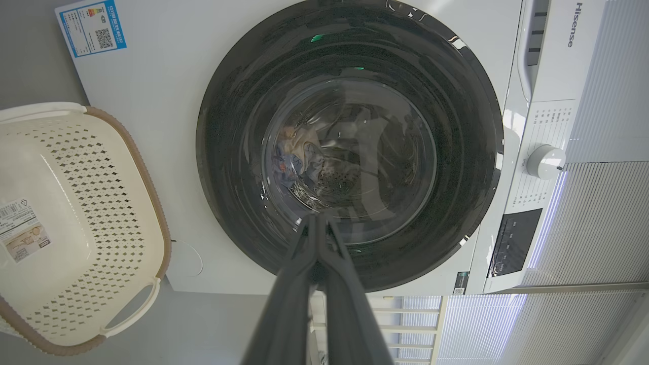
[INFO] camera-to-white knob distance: 0.352 m
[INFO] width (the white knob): 0.054 m
